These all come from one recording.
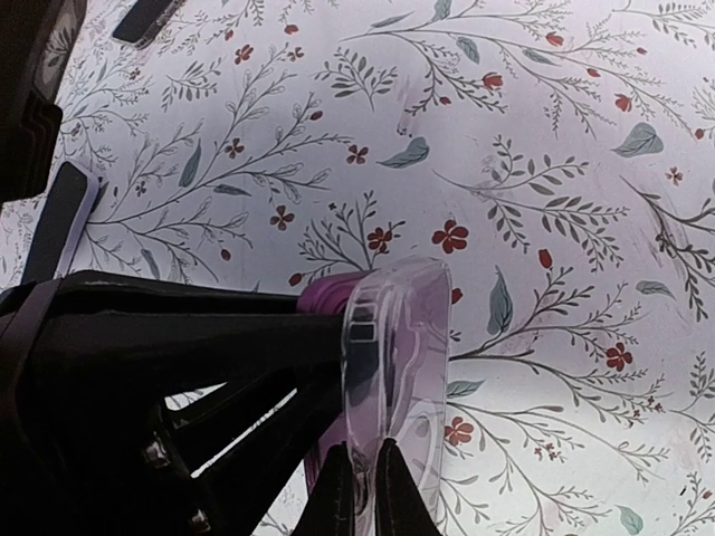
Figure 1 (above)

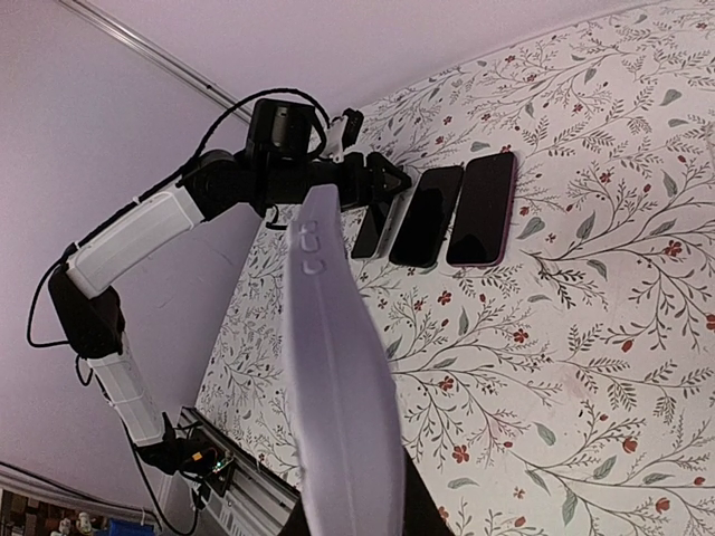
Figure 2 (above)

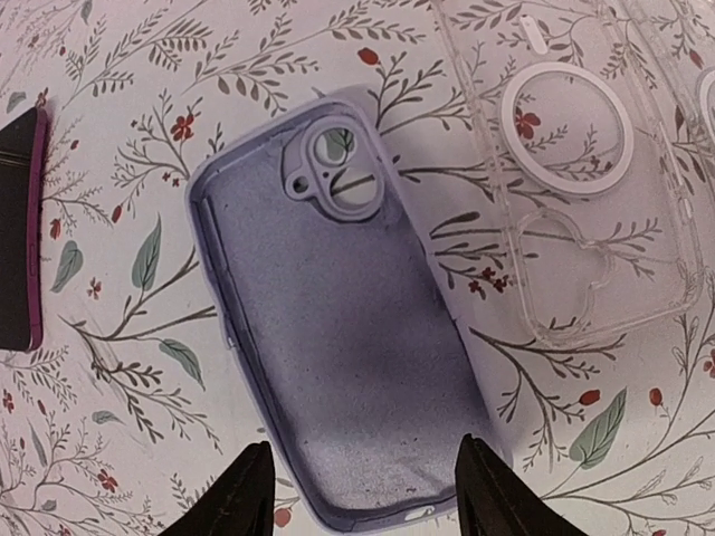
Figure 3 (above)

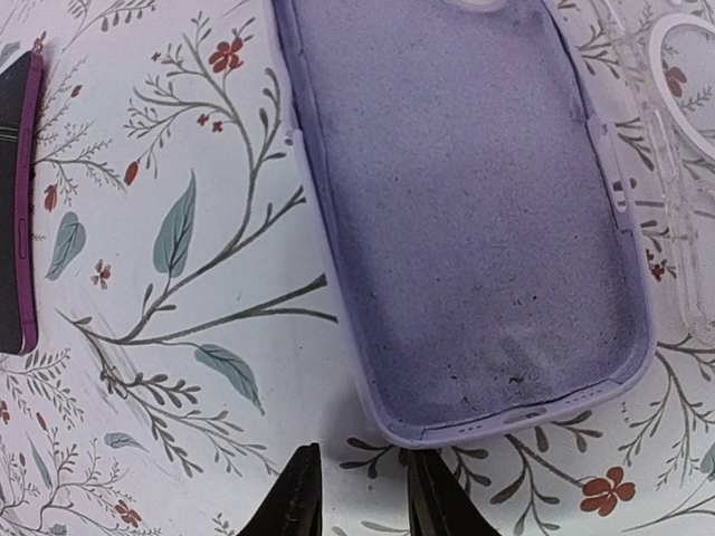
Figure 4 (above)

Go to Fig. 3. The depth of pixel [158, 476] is 14.2 cm.
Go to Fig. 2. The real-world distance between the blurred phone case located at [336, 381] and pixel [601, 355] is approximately 29.1 cm.
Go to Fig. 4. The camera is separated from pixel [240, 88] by 10.4 cm.
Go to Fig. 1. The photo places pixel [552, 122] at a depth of 17.4 cm.
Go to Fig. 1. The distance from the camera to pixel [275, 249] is 20.9 cm.
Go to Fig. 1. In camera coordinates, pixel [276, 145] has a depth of 21.8 cm.
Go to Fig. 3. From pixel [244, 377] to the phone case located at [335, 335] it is 4.0 cm.
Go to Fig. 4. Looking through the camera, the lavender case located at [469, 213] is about 9.2 cm away.
